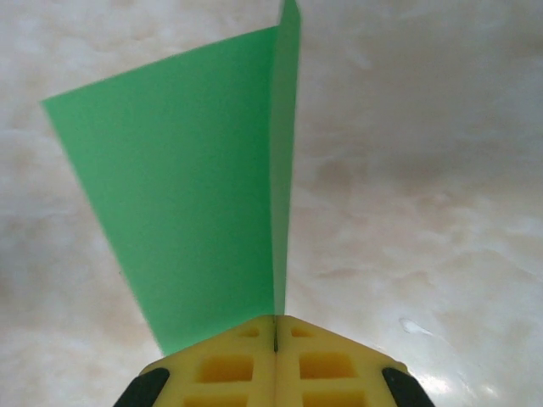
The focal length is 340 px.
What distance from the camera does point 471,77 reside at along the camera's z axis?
16.6cm

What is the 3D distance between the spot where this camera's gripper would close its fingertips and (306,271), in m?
0.104

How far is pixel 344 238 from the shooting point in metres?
0.188

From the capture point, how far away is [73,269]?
24.7 centimetres

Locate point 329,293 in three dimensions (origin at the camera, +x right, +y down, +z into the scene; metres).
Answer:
(0.033, 0.050, 0.192)

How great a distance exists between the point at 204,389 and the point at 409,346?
6.13 inches

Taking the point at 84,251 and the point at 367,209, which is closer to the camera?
the point at 367,209

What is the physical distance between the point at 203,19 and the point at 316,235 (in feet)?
0.497

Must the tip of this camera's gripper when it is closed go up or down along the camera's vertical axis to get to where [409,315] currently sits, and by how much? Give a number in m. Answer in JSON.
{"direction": "down", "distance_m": 0.023}

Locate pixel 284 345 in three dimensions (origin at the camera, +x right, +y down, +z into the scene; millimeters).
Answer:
(3, 30, 73)

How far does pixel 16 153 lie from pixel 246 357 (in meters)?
0.281

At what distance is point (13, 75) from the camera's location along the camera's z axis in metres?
0.256

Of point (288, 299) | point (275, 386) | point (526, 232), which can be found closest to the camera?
point (275, 386)

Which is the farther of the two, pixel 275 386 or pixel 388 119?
pixel 388 119

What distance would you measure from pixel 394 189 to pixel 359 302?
0.216ft

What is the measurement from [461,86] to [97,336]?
28.3 centimetres

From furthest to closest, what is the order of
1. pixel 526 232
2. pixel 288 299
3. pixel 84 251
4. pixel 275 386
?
pixel 84 251 → pixel 288 299 → pixel 526 232 → pixel 275 386

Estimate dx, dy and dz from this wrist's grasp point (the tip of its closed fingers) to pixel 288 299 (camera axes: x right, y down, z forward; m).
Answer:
(0.010, 0.020, 0.105)

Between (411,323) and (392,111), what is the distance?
0.115 m

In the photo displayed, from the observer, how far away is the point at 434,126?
0.564 feet

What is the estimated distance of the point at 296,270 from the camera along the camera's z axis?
19.6 centimetres

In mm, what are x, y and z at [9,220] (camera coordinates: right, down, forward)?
(-209, 10, 264)

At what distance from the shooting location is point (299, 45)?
191 millimetres

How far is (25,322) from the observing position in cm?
26.4

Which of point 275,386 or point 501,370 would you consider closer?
point 275,386

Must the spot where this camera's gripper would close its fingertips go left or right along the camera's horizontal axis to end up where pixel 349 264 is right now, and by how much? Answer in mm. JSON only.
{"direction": "right", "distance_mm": 43}

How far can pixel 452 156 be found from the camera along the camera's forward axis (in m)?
0.170
